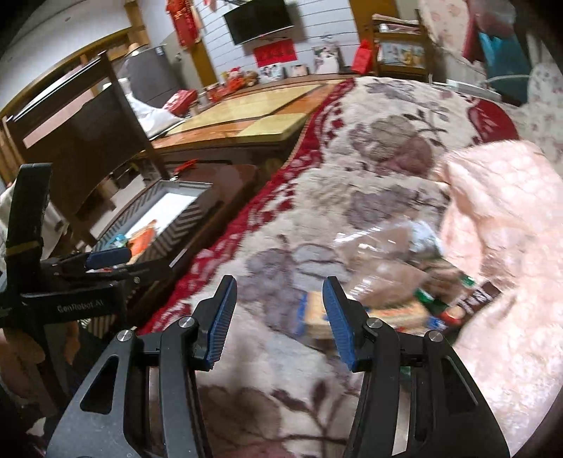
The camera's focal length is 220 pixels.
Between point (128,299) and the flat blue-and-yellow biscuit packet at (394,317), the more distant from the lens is point (128,299).
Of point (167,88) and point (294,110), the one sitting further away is point (167,88).
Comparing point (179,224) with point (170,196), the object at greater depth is point (170,196).
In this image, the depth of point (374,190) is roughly 304mm.
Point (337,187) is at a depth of 330mm.
